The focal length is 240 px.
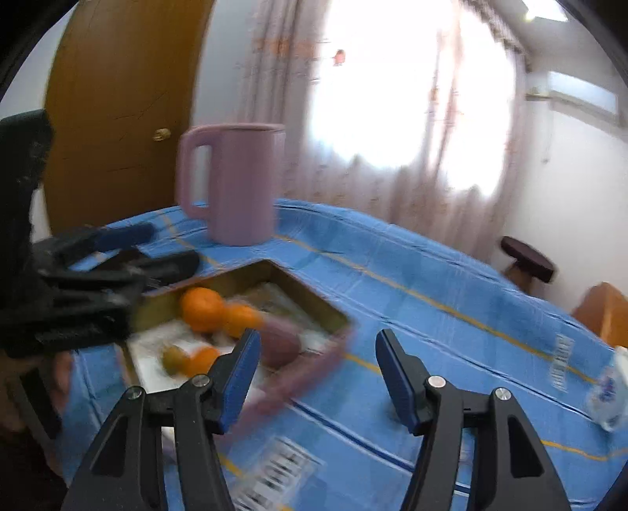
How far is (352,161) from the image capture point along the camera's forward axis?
3.635 feet

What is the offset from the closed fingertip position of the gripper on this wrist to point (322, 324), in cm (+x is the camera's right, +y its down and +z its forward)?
(0.6, 2.2, 12.6)

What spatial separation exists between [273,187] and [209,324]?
27.3 cm

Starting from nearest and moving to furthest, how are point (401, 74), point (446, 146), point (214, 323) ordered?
1. point (214, 323)
2. point (401, 74)
3. point (446, 146)

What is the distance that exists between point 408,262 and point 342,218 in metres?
0.149

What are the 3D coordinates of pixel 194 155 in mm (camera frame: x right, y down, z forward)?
(-193, -182, 316)

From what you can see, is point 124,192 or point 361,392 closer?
point 361,392

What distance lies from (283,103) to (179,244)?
78.9cm

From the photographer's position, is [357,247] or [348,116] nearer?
[357,247]

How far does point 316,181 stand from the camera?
104.6 cm

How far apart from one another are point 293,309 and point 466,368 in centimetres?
22.1

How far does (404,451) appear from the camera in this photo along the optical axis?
0.478ft

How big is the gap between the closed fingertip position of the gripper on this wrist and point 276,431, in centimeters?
9.8

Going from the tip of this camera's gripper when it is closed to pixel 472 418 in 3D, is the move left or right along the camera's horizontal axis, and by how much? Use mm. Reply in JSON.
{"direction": "right", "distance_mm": 52}

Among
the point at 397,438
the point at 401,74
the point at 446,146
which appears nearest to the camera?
the point at 397,438

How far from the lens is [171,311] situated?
0.731 feet

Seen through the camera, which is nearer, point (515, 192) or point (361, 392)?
point (361, 392)

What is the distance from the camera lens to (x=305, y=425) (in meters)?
0.164

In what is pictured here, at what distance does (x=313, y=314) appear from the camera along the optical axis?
26.3 centimetres

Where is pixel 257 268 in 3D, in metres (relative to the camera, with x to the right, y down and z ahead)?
(-0.072, -0.002, 0.288)

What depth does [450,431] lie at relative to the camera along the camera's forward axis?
0.158ft

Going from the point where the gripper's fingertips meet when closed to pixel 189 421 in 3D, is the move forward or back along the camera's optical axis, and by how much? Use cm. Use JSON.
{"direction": "back", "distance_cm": 7.7}

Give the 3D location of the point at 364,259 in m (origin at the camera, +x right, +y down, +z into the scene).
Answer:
(0.079, -0.018, 0.389)

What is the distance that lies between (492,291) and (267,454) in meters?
0.360

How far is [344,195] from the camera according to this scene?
3.867 ft

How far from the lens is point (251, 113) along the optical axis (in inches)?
30.40

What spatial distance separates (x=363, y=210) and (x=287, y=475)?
124.2 centimetres
